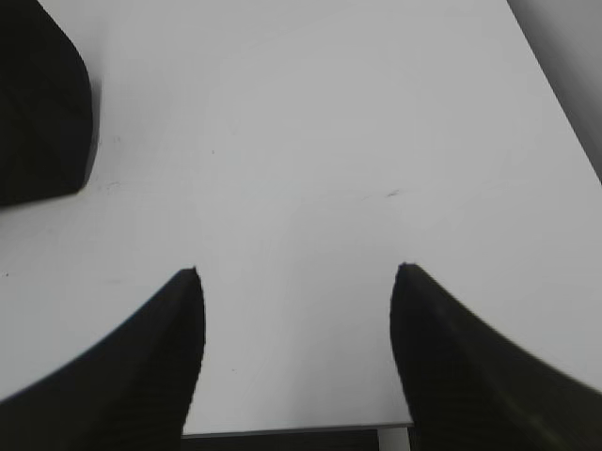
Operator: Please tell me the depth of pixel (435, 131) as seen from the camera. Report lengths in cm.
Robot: 43.0 cm
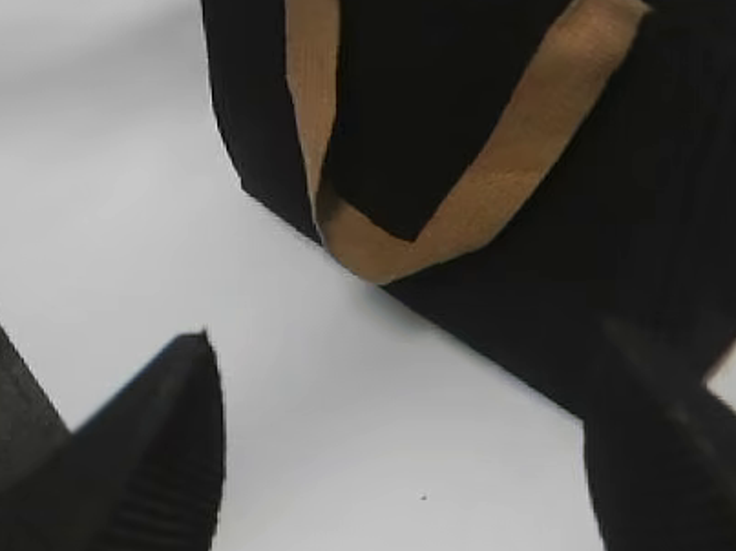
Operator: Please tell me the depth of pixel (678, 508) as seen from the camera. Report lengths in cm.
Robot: 8.9 cm
